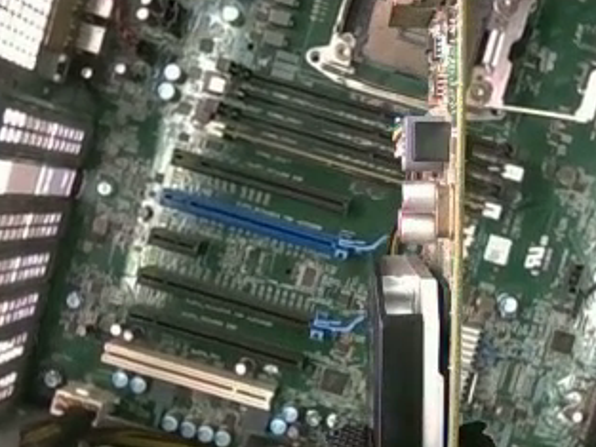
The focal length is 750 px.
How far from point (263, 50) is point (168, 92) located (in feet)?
0.169

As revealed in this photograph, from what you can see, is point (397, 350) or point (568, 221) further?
point (568, 221)

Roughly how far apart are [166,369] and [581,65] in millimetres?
258

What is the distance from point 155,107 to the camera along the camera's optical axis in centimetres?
38.4

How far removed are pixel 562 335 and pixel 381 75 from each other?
161 millimetres

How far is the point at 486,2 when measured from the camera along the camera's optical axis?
367 millimetres

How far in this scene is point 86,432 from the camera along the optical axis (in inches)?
13.72

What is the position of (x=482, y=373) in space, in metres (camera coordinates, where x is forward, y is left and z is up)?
(0.374, -0.094, -0.077)

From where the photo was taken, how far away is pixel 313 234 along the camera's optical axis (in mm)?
376

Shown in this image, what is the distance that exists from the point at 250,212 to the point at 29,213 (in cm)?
10.1

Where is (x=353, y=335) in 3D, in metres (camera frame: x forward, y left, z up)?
(0.379, -0.028, -0.057)

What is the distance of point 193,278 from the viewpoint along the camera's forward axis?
0.385 meters

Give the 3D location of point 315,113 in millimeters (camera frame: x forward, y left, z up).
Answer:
(375, -9, 55)

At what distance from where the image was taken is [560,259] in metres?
0.370

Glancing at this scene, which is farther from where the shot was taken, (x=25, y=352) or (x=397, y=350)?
(x=25, y=352)

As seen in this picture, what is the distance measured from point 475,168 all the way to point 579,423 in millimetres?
141

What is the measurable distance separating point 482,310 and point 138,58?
0.703 feet

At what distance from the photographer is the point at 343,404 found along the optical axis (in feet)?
1.250

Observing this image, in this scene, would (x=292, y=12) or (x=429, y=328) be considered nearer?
(x=429, y=328)

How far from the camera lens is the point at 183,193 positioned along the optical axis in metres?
0.381

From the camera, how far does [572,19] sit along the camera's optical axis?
0.367 metres
